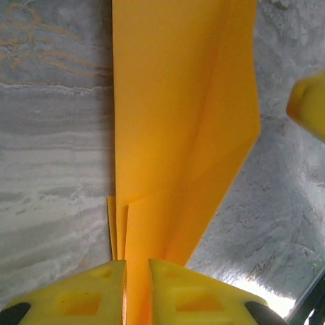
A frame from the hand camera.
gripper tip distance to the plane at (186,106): 3.2in
